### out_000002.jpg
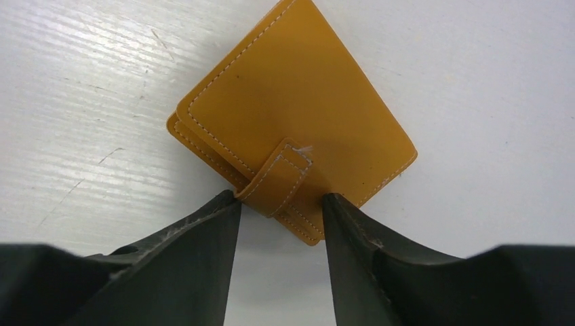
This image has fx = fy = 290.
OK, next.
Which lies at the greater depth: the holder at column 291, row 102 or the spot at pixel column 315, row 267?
Of the holder at column 291, row 102 and the spot at pixel column 315, row 267, the camera is farther from the spot at pixel column 315, row 267.

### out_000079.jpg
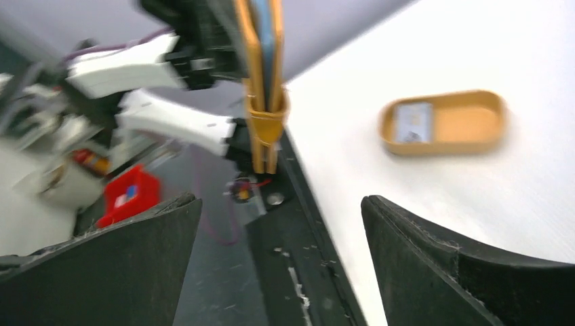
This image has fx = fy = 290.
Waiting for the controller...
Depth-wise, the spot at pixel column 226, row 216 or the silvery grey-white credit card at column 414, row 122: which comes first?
The spot at pixel column 226, row 216 and the silvery grey-white credit card at column 414, row 122 differ in depth, and the closer of them is the silvery grey-white credit card at column 414, row 122.

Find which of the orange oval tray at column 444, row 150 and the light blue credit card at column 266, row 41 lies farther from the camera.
Seen from the camera, of the orange oval tray at column 444, row 150 and the light blue credit card at column 266, row 41 the further one is the orange oval tray.

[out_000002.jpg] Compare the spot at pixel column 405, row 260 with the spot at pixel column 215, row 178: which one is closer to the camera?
When the spot at pixel column 405, row 260 and the spot at pixel column 215, row 178 are compared by distance to the camera, the closer is the spot at pixel column 405, row 260.

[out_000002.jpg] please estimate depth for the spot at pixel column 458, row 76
The image puts the spot at pixel column 458, row 76 at a depth of 16.5 cm.

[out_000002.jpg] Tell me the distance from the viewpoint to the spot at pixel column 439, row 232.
The spot at pixel column 439, row 232 has a depth from the camera of 19.1 cm.

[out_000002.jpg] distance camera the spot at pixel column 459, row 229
The distance from the camera to the spot at pixel column 459, row 229 is 19.5 cm.

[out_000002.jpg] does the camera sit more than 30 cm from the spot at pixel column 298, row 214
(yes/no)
no

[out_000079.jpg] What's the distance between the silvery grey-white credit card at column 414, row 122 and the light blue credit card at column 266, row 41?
The 3D distance between the silvery grey-white credit card at column 414, row 122 and the light blue credit card at column 266, row 41 comes to 44.2 cm.

